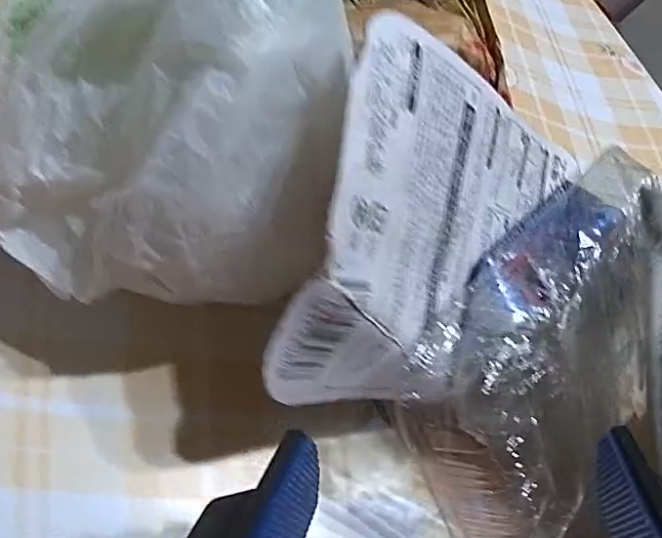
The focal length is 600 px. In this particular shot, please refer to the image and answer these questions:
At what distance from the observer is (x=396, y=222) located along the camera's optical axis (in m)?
0.152

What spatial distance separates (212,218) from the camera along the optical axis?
13.5 centimetres

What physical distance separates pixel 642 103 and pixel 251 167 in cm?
41.5

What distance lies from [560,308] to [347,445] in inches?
3.60

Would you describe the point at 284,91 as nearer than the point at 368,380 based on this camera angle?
Yes

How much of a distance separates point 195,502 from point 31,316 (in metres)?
0.083

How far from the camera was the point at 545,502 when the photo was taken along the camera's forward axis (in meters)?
0.183

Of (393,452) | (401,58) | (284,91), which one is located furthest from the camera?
(393,452)

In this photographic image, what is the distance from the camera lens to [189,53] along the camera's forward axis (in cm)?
12.0

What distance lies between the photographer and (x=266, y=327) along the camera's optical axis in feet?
0.737

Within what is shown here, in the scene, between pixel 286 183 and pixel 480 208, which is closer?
pixel 286 183

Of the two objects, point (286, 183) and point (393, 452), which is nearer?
point (286, 183)

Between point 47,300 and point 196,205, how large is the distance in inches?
3.82

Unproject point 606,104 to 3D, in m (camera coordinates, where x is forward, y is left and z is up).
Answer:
(0.423, -0.210, 0.132)

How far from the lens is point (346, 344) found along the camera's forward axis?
150 mm

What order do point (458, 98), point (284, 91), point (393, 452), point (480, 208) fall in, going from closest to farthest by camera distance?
point (284, 91), point (458, 98), point (480, 208), point (393, 452)

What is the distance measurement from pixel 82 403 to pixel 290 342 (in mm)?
89

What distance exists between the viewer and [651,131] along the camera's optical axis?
16.23 inches

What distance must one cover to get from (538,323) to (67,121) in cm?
15.0

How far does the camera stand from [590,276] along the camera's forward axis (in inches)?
7.67

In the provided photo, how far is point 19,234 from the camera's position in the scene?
0.148 metres

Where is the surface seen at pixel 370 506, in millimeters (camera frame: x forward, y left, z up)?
(206, -12, -85)

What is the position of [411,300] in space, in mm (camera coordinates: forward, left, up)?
(164, -22, -9)
